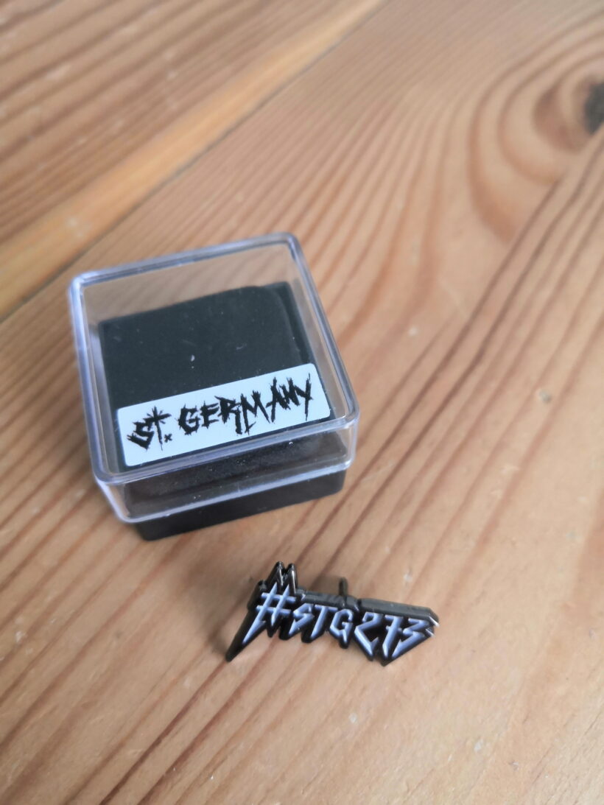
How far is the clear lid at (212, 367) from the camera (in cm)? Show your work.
Edges: (183, 253), (240, 518)
Real size ≈ 4.6 cm
Size in pixels = √((240 − 183)² + (518 − 253)²) = 271 px
Focal length ≈ 630 px
Distance = focal length × real size / size in pixels = 630 × 4.6 / 271 = 10.7 cm
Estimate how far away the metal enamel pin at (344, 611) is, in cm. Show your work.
Edges: (246, 612), (438, 618)
Real size ≈ 3.2 cm
Size in pixels = √((438 − 246)² + (618 − 612)²) = 192 px
Distance = focal length × real size / size in pixels = 630 × 3.2 / 192 = 10.5 cm
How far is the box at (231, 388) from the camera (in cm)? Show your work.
Edges: (185, 251), (241, 518)
Real size ≈ 4.7 cm
Size in pixels = √((241 − 185)² + (518 − 251)²) = 273 px
Distance = focal length × real size / size in pixels = 630 × 4.7 / 273 = 10.8 cm
